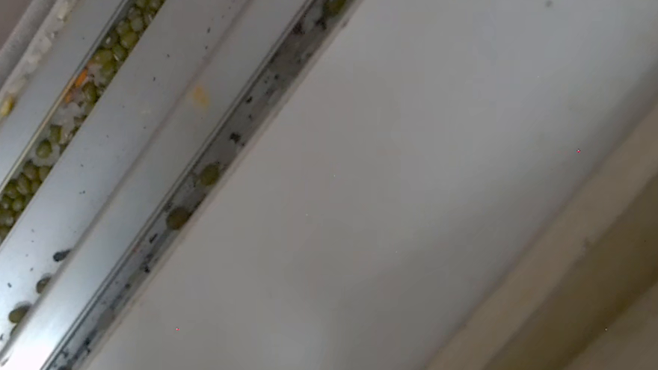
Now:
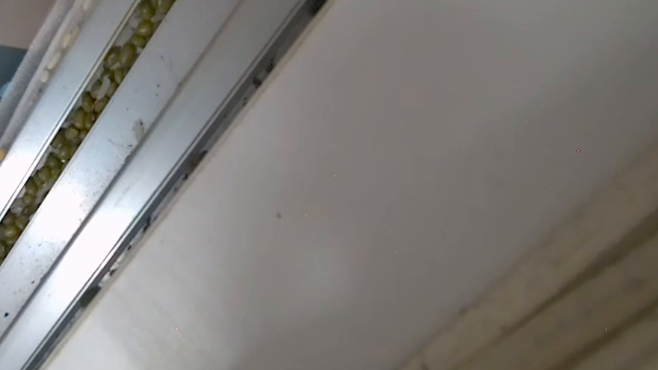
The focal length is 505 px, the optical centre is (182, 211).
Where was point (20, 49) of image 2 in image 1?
out of view
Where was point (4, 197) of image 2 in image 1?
out of view
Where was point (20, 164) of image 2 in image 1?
out of view
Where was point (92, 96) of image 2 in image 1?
out of view
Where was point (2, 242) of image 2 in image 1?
out of view
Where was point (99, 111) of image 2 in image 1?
out of view
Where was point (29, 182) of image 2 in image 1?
out of view
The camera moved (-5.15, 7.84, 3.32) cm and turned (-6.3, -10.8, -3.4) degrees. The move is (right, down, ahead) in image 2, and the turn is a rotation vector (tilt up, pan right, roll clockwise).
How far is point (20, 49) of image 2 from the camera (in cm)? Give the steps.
In image 1: out of view, so can't triangulate
Depth by eye ~ 14.6 cm
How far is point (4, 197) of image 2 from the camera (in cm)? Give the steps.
In image 1: out of view, so can't triangulate
Depth by eye ~ 16.5 cm
